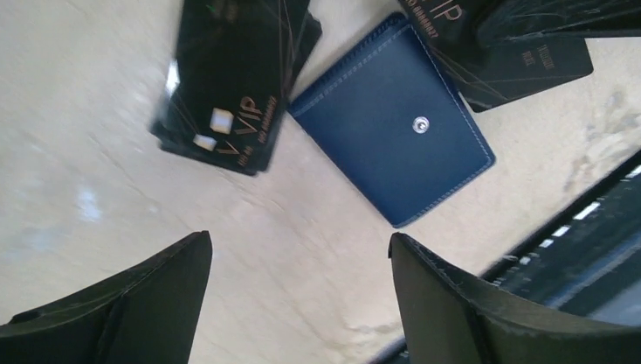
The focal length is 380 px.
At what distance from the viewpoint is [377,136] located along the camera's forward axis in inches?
8.01

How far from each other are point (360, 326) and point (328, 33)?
0.222 meters

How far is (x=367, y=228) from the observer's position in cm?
25.3

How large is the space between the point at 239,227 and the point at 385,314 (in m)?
0.143

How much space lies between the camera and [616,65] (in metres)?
0.227

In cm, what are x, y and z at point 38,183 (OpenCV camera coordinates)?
(-15.0, 0.1, 19.8)

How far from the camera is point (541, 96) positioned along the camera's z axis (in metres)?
0.229

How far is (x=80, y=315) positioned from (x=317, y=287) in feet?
0.698

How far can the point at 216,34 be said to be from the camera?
0.552 ft

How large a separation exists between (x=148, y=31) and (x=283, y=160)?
9.4 centimetres

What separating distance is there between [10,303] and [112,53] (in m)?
0.174

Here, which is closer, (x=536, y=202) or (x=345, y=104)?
(x=345, y=104)

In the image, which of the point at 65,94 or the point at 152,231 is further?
the point at 152,231

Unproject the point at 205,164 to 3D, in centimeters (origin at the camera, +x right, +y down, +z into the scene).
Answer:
(-6.5, -1.0, 21.0)

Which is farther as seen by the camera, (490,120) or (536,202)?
(536,202)

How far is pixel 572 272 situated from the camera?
307mm

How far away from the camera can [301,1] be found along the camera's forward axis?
0.169 meters

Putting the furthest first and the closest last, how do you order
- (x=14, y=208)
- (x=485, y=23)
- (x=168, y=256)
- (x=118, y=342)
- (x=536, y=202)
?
(x=536, y=202)
(x=14, y=208)
(x=485, y=23)
(x=168, y=256)
(x=118, y=342)

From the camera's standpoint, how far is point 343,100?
190mm

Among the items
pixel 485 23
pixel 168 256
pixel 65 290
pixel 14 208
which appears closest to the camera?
pixel 168 256

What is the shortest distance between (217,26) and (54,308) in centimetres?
13.3

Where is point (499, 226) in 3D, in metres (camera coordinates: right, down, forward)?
(0.131, 0.032, 0.275)

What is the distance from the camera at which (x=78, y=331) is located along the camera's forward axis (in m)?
0.063
